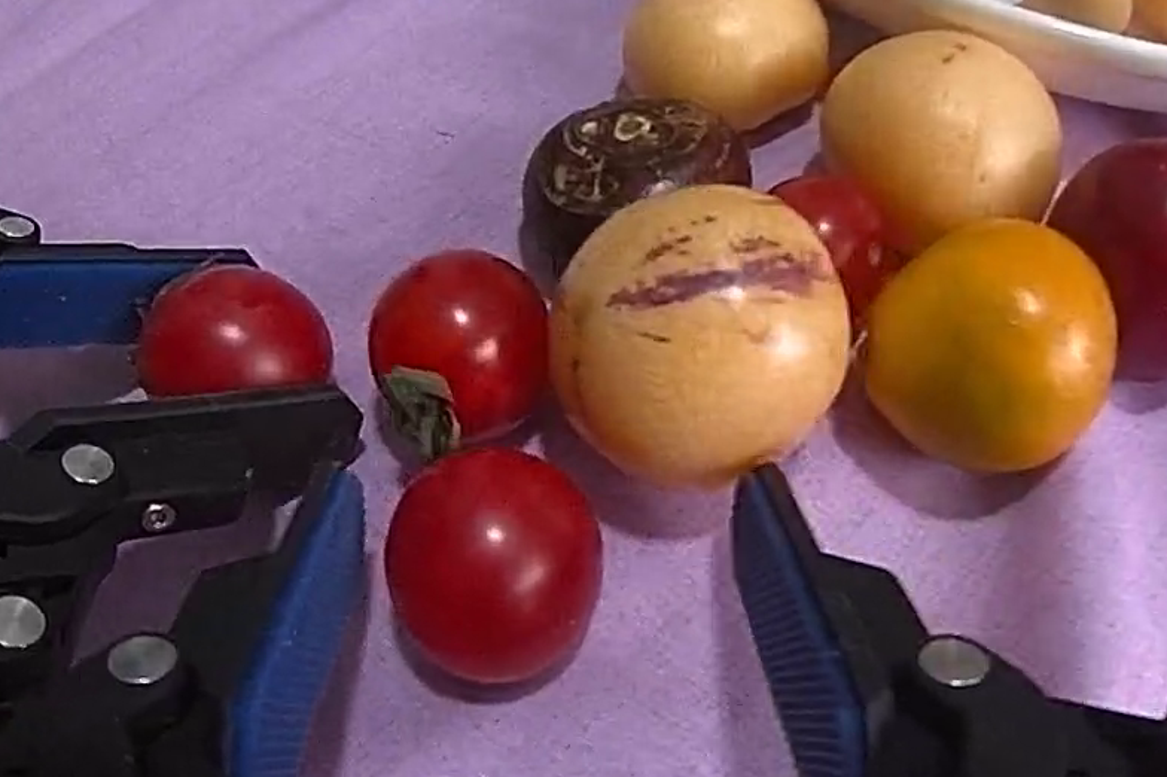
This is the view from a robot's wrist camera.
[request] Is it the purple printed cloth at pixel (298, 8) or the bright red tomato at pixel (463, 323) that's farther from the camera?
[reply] The purple printed cloth.
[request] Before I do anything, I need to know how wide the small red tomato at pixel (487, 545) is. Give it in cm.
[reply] 2.8 centimeters.
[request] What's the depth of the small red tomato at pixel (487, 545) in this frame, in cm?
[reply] 11.0 centimeters.
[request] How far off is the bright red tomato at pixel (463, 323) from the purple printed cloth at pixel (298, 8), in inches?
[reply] 6.2 inches.
